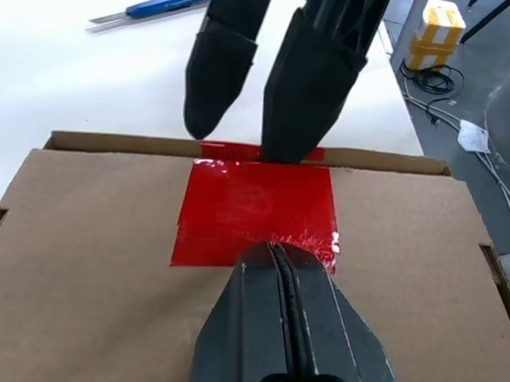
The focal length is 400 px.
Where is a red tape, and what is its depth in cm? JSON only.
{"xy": [255, 203], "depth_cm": 11.6}
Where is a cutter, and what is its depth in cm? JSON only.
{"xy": [154, 5], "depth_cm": 30.8}
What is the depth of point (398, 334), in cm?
9.6
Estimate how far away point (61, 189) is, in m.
0.118
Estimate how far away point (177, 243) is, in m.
0.107
